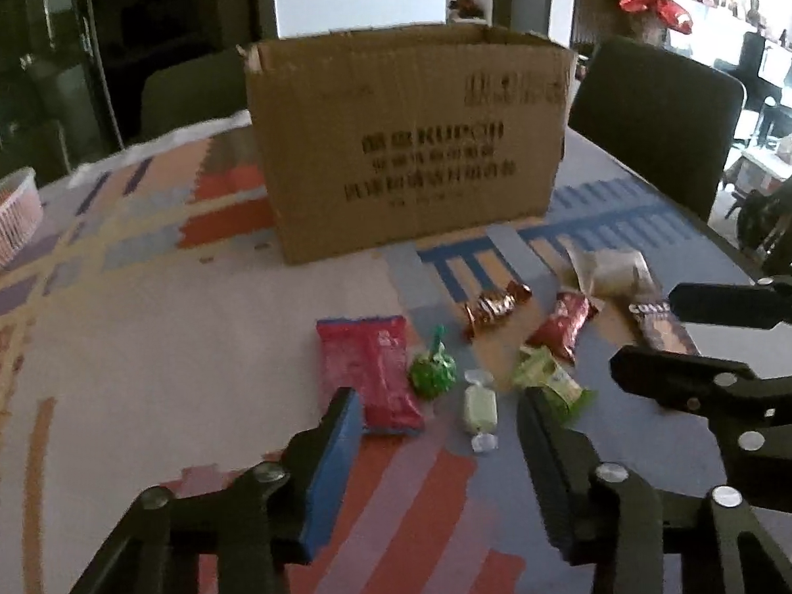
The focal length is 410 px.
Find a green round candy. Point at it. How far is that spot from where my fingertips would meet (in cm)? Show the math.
Where the fingertips would meet: pixel (438, 399), depth ≈ 13.1 cm
Green round candy: pixel (431, 368), depth ≈ 20.9 cm
Ahead = object depth - fingertip depth = 20.9 - 13.1 = 7.8 cm
Right of the fingertips ≈ -0.4 cm
Down from the fingertips ≈ 0.5 cm
Straight-line distance = sqrt(ahead^2 + right^2 + down^2) = sqrt(7.8^2 + (-0.4)^2 + 0.5^2) = 7.8 cm
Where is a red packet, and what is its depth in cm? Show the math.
Pixel: (371, 372)
Edge pixels: (320, 380), (406, 373)
Size in the image = sqrt((406 - 320)^2 + (380 - 373)^2) = 86 px
Physical size ≈ 4.7 cm
Distance from the camera = focal length * physical size / size in the image = 410 * 4.7 / 86 = 22.4 cm
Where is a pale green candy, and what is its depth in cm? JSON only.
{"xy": [478, 412], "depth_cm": 20.2}
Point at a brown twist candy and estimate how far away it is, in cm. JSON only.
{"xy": [497, 307], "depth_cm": 24.9}
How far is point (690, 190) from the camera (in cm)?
64.9
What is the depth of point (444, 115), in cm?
25.4
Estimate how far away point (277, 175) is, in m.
0.241
